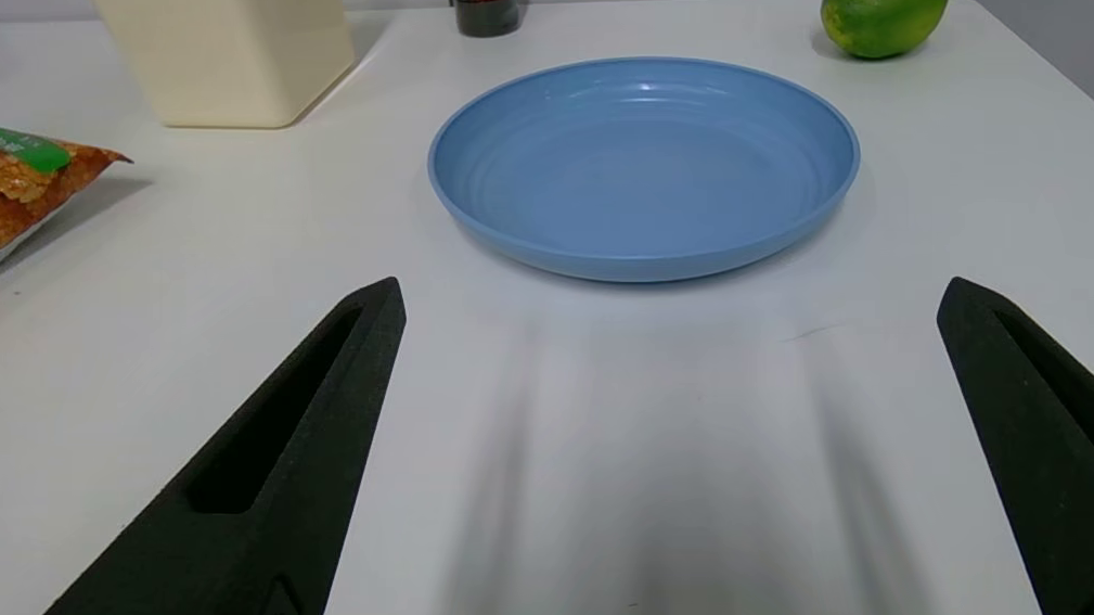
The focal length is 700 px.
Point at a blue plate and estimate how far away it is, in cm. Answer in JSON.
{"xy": [645, 163], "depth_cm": 36.6}
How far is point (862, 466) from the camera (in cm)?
21.9
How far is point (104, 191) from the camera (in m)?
0.38
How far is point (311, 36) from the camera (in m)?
0.44
